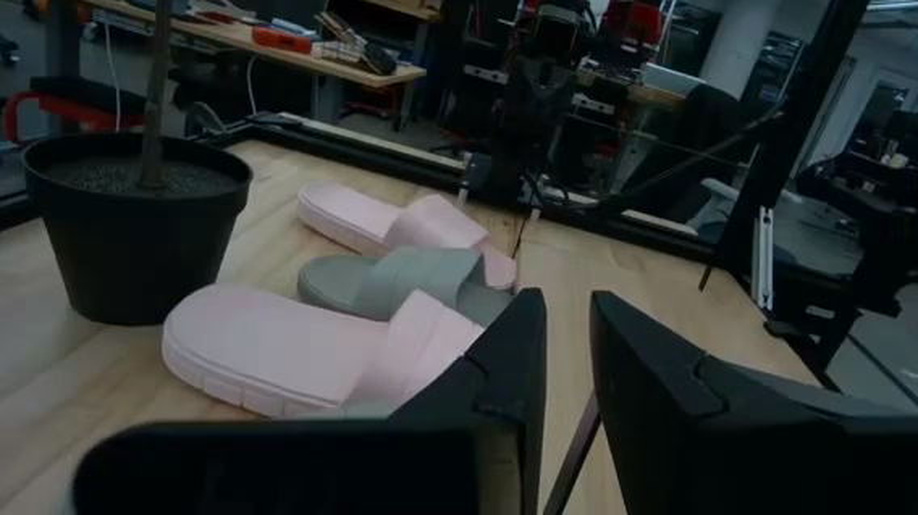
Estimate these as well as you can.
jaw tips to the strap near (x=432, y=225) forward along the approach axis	36.6 cm
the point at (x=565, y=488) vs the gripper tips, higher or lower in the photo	lower
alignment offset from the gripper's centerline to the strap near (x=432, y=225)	9.4 cm to the left / 10.8 cm down
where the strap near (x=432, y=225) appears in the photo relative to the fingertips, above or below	above
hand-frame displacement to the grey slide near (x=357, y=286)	14.0 cm to the left / 12.7 cm down / 27.6 cm forward
